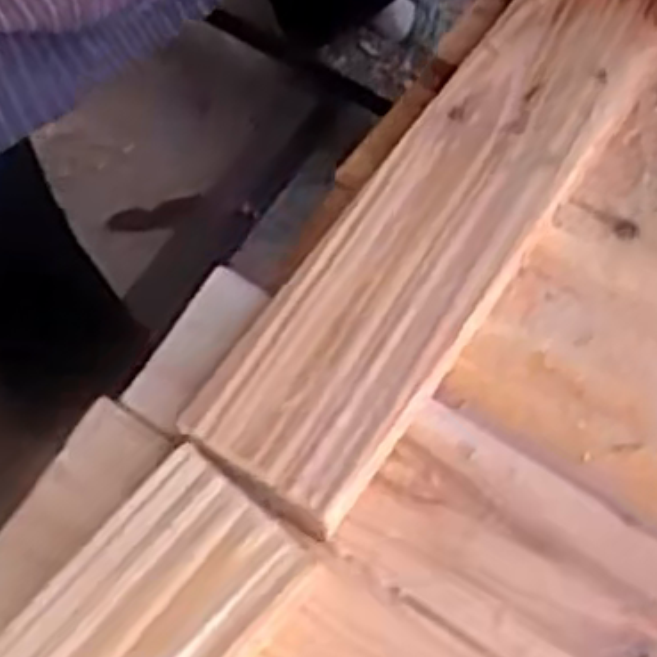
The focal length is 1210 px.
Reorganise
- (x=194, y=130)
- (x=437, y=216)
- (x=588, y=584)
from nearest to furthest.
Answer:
(x=588, y=584), (x=437, y=216), (x=194, y=130)

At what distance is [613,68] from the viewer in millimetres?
525

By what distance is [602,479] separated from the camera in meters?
0.469

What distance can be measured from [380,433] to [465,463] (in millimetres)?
38

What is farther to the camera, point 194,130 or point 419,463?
point 194,130

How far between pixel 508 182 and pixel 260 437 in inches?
5.90

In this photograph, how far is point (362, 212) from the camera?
19.96 inches

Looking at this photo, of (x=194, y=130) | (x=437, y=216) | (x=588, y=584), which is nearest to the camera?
(x=588, y=584)

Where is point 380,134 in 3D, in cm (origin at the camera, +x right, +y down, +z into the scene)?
(2.5, -9.3, 57.6)

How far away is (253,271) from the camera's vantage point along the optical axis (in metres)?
1.159

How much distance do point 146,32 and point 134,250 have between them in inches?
21.76

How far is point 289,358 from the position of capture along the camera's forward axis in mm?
483

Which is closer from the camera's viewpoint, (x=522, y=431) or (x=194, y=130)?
(x=522, y=431)

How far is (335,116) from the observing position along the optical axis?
1230mm

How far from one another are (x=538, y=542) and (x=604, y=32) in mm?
231

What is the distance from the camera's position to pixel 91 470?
0.488 meters

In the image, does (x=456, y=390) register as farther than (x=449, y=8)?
No

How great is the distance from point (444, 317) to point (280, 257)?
0.686m

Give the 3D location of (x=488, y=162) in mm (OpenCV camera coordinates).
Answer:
(69, -71, 512)

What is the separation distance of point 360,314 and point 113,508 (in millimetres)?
121

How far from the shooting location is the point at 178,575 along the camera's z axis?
45.2 cm

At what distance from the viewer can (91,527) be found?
0.479 meters

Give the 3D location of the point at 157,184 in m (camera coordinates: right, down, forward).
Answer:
(-0.173, -0.147, 1.239)
